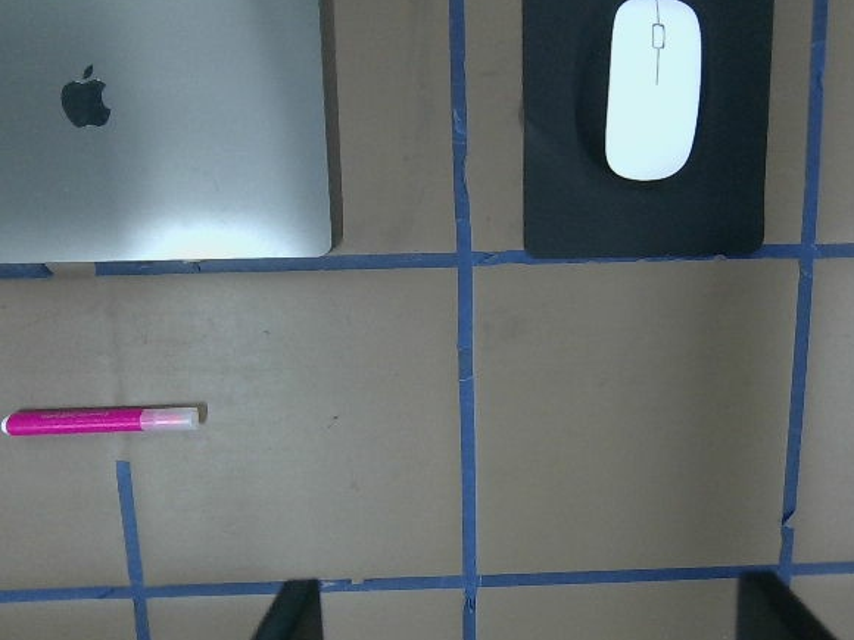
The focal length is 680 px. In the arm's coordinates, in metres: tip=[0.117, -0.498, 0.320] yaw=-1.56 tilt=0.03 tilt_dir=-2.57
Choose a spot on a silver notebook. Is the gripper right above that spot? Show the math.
Silver notebook: at (165, 130)
Where the gripper would land: (485, 372)
Error right in the picture: about -0.205 m
Error up in the picture: about 0.166 m
Picture right, in the arm's axes = (cos(yaw), sin(yaw)) = (cos(-1.56), sin(-1.56)) = (0.011, -1.000)
Picture up, in the arm's axes = (-sin(yaw), cos(yaw)) = (1.000, 0.011)
Move = error right * picture right + error up * picture up = -0.205 * (0.011, -1.000) + 0.166 * (1.000, 0.011) = (0.164, 0.207) m
Goal = tip + move = (0.117, -0.498) + (0.164, 0.207) = (0.281, -0.291) m
Length of the move = sqrt(0.164^2 + 0.207^2) = 0.264 m
Lined up (within 0.02 m)? 0.264 >= 0.02, so no
